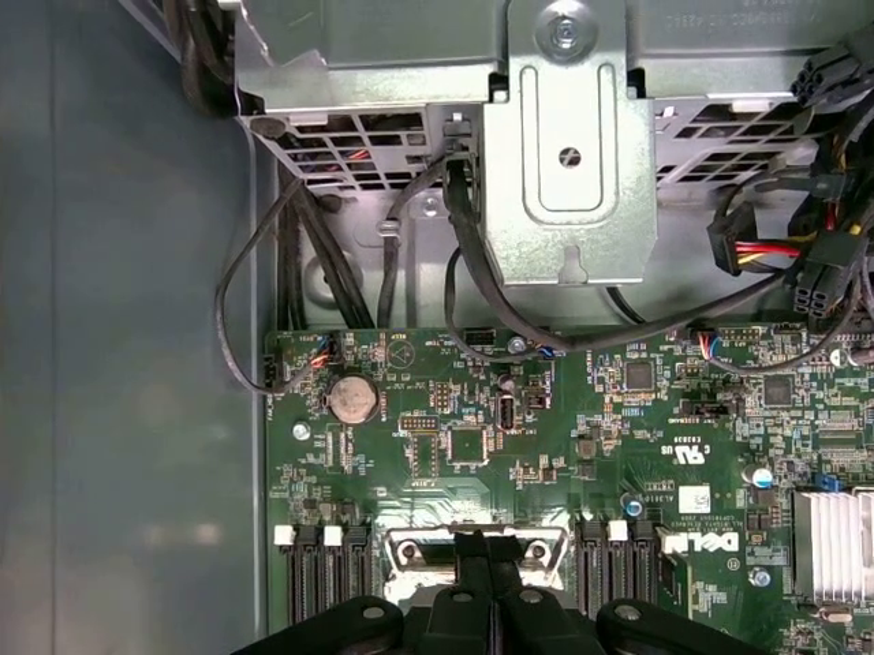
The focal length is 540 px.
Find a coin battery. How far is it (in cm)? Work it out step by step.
Location: (354, 397)
Edge pixels: (352, 374), (352, 425)
Size in pixels = 425 - 374 = 51 px
Physical size ≈ 2.1 cm
Depth = focal length · physical size / size in pixels = 540 · 2.1 / 51 = 22.2 cm
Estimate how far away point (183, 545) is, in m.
0.173
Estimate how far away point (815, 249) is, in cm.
14.5
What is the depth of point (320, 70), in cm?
15.7
